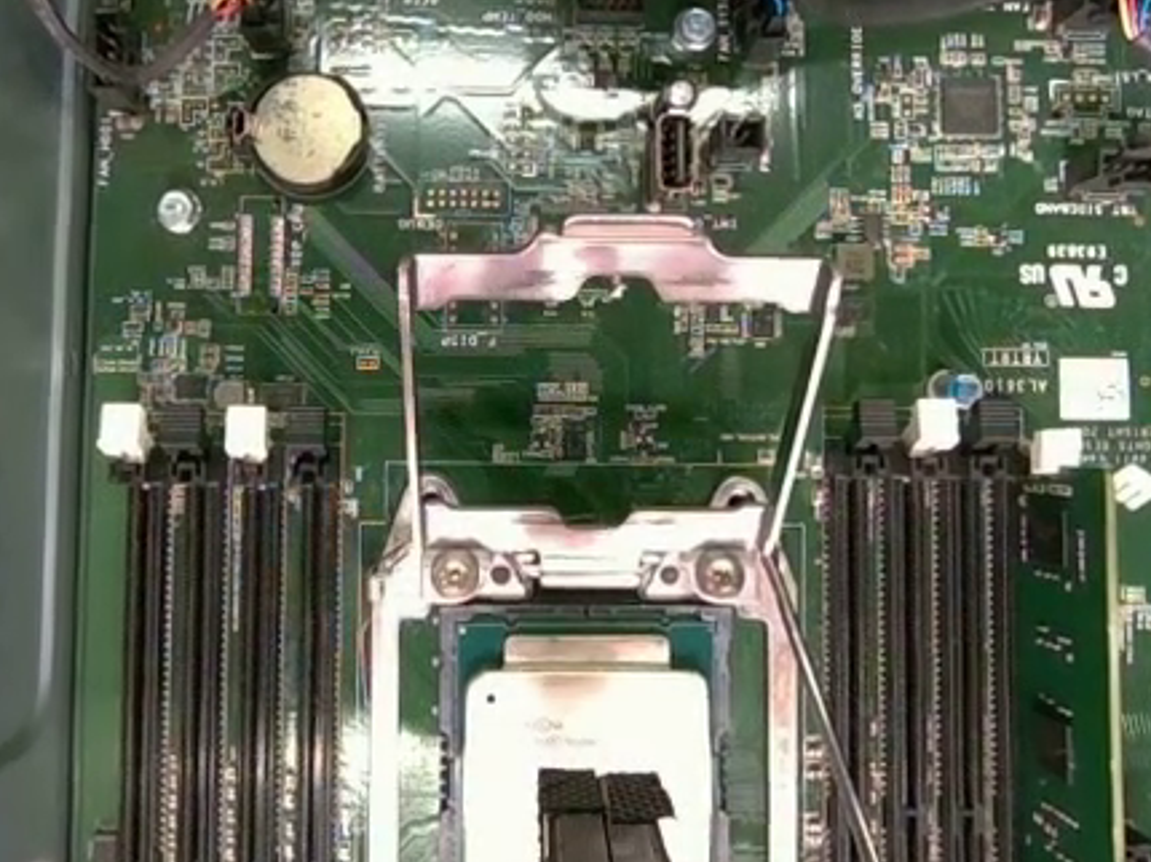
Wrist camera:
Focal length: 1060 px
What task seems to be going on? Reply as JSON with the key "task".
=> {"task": "installing or removing a computer processor"}
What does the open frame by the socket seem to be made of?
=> Shiny metal
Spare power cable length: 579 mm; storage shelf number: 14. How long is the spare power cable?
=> The spare power cable is 579 mm long.
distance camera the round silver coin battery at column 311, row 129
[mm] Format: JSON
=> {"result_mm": 189}
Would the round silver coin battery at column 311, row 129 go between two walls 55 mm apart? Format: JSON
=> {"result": true}
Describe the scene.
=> A green computer motherboard is seen from above, with an open metal frame around a processor socket. Banks of long slots with black and white clips stand on both sides, and a round battery sits at the upper left. Dark textured gripper tips reach in over the processor from the bottom edge.
